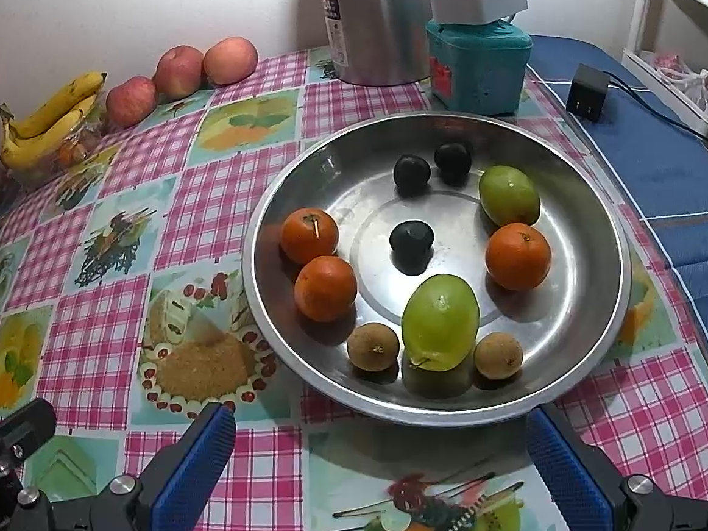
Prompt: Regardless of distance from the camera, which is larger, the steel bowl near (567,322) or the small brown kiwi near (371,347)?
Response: steel bowl

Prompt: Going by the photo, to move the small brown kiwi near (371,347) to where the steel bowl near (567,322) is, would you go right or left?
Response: right

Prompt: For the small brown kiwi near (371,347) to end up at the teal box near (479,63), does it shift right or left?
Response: right

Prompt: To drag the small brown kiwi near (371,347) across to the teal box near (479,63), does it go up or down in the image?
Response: up

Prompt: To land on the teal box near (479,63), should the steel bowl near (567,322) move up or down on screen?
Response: up

